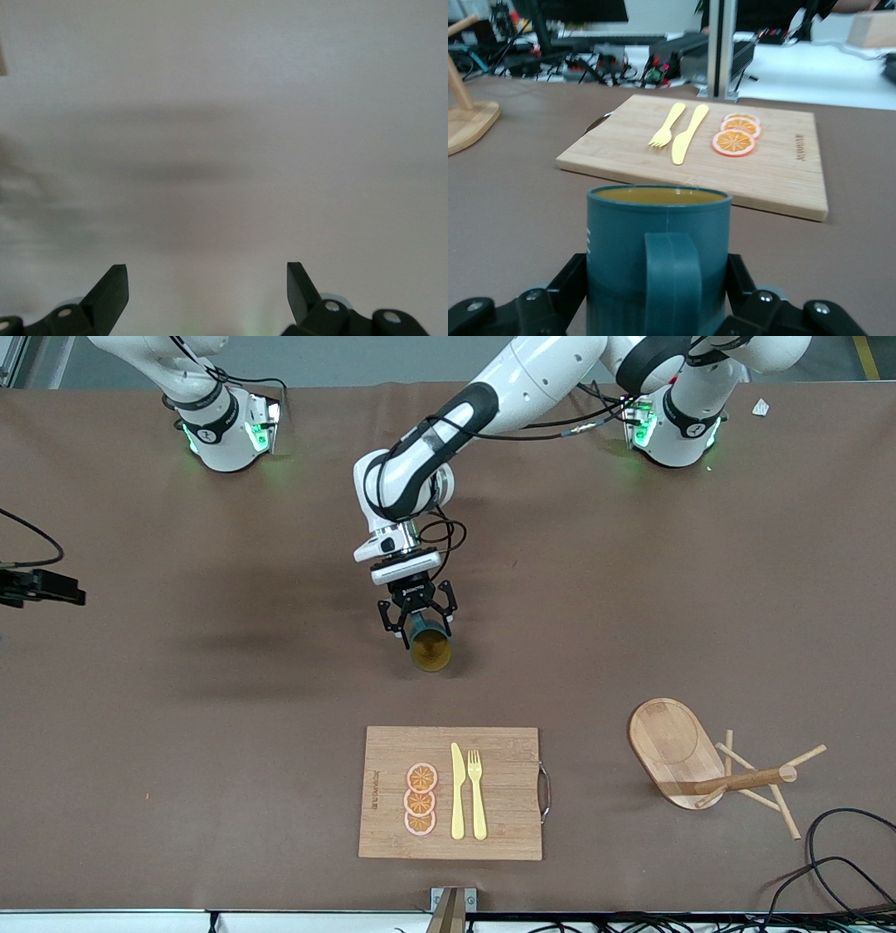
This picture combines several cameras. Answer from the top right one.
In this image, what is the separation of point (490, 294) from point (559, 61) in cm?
78.5

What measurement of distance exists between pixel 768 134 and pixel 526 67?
70.9 centimetres

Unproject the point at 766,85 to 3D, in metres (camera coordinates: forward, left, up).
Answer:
(0.629, -0.215, 0.198)

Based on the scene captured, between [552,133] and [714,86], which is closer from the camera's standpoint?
[552,133]

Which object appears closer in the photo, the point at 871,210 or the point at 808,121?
the point at 871,210

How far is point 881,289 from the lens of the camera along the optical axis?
0.706 feet

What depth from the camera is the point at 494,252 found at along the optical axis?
0.257 m

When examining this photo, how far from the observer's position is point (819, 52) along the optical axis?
0.862m

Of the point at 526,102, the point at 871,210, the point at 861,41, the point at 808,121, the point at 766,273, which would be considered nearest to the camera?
the point at 766,273

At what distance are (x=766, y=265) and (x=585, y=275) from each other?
0.524 feet

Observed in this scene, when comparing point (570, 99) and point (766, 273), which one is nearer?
point (766, 273)

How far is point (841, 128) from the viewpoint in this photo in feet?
1.415

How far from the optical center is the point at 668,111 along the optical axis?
0.464 meters

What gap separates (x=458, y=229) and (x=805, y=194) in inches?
14.48

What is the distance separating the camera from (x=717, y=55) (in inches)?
19.54

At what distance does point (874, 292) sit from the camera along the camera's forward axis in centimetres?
21.3

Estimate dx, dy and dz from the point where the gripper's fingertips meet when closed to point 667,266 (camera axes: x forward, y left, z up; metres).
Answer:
(-0.065, -0.008, 0.027)

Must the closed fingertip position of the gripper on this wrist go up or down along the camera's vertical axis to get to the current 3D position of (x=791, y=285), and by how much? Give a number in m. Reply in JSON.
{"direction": "down", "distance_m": 0.032}

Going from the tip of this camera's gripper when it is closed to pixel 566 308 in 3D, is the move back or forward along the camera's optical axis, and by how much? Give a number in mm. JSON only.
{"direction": "back", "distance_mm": 43}

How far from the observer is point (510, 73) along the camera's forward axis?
759 millimetres

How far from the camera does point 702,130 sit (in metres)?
0.406

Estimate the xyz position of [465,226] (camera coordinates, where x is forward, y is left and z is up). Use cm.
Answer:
(28.6, 22.2, -6.0)

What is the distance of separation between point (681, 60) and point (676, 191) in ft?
1.773

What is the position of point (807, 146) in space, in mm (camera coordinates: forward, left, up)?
(361, -178, 33)

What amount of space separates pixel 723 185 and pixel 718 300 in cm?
17.9

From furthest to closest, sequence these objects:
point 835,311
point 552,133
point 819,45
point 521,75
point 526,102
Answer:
point 819,45
point 521,75
point 526,102
point 552,133
point 835,311

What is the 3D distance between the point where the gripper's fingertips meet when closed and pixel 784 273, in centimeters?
12.5
